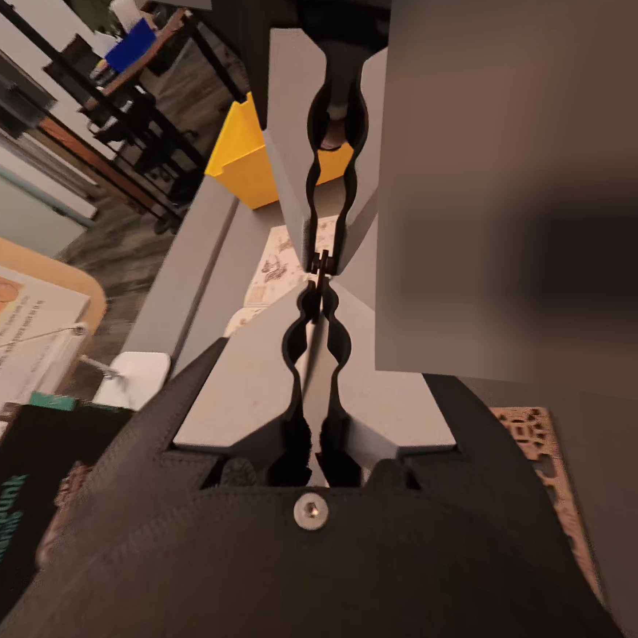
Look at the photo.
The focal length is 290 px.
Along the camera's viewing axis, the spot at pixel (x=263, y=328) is 0.100m out.
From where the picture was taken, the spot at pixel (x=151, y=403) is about 0.076m away.
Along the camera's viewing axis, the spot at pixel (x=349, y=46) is 0.134m out.
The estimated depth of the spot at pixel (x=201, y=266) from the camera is 0.555m.
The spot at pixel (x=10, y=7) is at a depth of 1.154m.
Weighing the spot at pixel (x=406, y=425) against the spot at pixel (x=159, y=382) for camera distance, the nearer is the spot at pixel (x=406, y=425).
